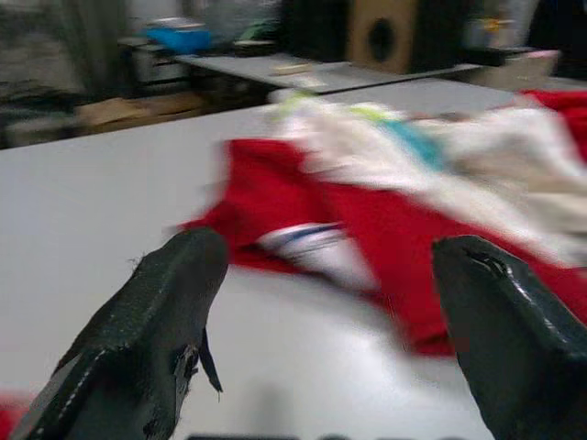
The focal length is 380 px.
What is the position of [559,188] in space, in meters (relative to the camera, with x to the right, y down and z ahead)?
(0.234, -0.029, 0.336)

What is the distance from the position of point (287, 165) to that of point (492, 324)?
276 mm

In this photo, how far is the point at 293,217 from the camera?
299 millimetres

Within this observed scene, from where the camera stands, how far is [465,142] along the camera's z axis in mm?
343

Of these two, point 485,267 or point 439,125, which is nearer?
point 485,267

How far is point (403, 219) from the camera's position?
0.281 meters

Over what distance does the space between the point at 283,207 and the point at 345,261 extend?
7.1 cm

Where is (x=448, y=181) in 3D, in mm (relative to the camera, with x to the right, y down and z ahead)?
(135, -34, 338)

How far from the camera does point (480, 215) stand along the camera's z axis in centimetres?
30.7

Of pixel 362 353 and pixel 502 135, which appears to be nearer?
pixel 362 353

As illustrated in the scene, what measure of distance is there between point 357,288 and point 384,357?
0.057 metres

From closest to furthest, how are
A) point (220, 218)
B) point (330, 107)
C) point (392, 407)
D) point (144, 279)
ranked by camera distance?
point (144, 279)
point (392, 407)
point (220, 218)
point (330, 107)

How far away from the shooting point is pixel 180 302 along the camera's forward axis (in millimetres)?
73

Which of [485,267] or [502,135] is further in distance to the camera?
[502,135]

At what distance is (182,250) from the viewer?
0.081m

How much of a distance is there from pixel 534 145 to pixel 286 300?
0.835ft

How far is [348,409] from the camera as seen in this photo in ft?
0.649

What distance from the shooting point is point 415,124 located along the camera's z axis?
0.396 meters

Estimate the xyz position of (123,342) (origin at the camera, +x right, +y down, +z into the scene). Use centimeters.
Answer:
(-2.7, 1.9, 5.8)

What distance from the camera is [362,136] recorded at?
1.251 feet

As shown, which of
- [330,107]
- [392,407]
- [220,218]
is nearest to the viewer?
[392,407]

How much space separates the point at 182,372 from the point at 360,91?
0.854 m

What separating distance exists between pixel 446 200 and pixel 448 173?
4.7cm
